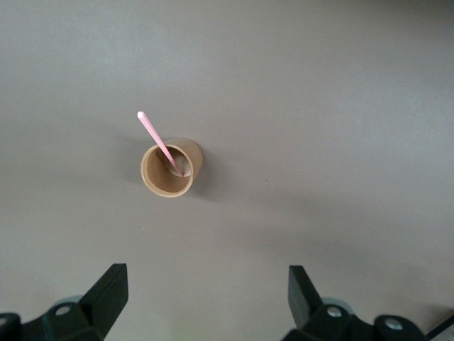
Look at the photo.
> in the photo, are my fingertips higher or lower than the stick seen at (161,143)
lower
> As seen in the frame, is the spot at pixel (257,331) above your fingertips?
no
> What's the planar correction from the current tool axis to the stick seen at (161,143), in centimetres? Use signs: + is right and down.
-8.0, -7.3
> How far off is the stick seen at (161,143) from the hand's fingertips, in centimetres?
24.9
